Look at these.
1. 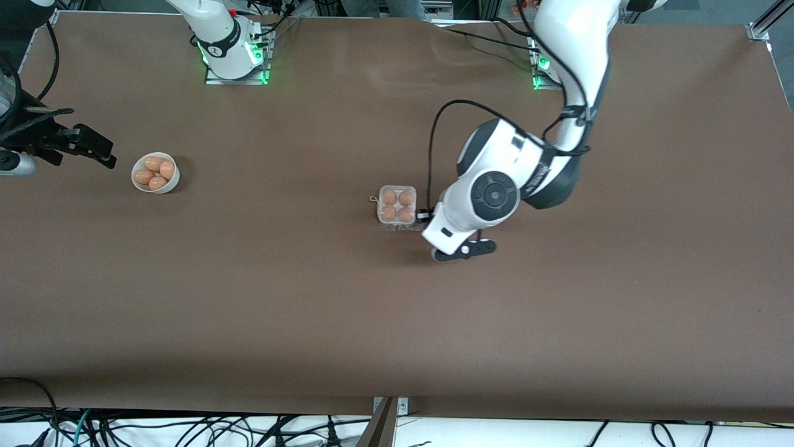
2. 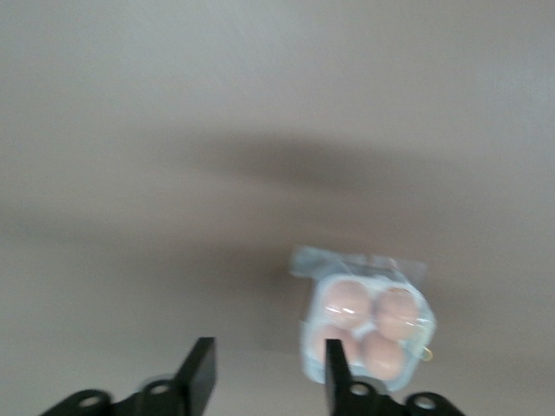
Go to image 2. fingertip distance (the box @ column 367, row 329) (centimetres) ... 19.0
